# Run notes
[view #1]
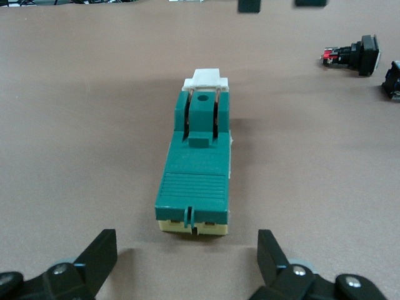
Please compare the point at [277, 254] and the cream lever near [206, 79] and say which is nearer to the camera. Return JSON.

{"estimate": "point at [277, 254]"}

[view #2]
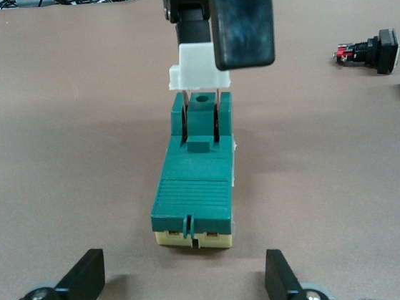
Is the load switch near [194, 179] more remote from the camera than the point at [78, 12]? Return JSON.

{"estimate": false}

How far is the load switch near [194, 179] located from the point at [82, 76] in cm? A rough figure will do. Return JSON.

{"estimate_cm": 26}

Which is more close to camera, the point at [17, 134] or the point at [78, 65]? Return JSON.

{"estimate": "point at [17, 134]"}

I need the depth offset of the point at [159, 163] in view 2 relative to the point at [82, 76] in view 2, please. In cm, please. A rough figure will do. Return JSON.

{"estimate_cm": -13}

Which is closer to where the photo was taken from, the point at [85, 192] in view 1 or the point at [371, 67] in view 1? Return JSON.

{"estimate": "point at [85, 192] in view 1"}

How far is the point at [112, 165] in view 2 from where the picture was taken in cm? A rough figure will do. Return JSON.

{"estimate_cm": 22}

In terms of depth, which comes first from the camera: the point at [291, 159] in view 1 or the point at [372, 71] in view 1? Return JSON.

{"estimate": "point at [291, 159] in view 1"}

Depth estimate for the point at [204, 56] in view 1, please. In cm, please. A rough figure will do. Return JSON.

{"estimate_cm": 36}

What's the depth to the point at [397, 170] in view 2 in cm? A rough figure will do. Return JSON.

{"estimate_cm": 20}

